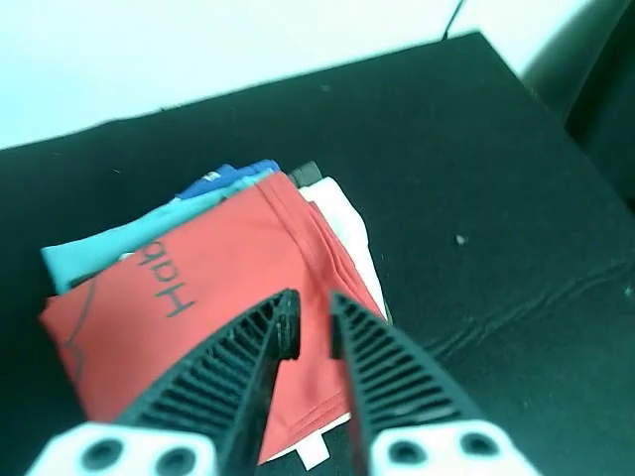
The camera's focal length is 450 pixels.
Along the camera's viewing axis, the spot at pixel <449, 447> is 8 cm out.
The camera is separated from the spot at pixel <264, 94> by 45 cm.
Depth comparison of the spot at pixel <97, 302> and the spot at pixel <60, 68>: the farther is the spot at pixel <60, 68>.
